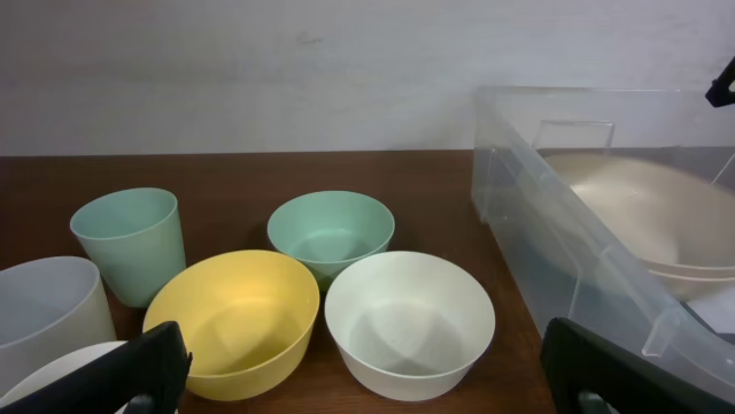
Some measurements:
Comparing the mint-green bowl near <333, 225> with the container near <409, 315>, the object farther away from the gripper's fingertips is the mint-green bowl.
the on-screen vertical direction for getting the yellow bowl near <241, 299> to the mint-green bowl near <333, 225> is up
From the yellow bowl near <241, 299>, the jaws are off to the right as seen in the photo.
